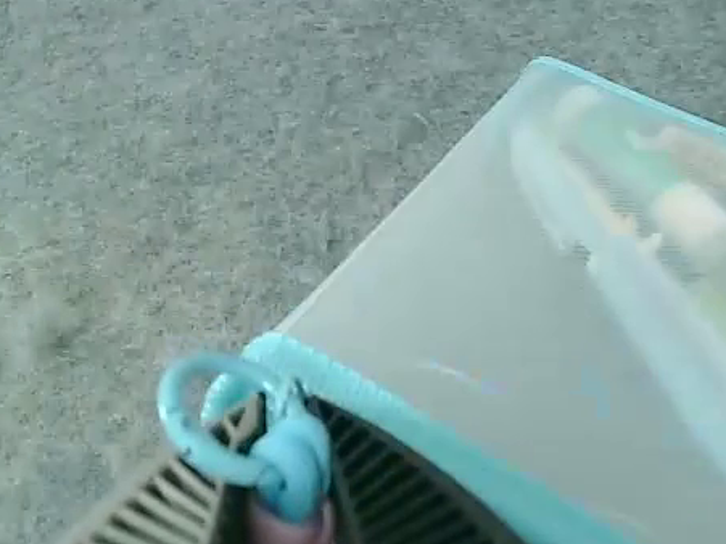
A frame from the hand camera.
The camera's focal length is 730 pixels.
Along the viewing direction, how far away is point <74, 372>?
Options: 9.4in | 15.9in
9.4in
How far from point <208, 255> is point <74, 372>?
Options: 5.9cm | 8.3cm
5.9cm
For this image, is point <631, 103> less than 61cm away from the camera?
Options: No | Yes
Yes
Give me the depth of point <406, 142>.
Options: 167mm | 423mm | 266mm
266mm
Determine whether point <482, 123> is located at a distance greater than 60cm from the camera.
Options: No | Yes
No
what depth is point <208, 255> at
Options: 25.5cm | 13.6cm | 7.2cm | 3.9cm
25.5cm
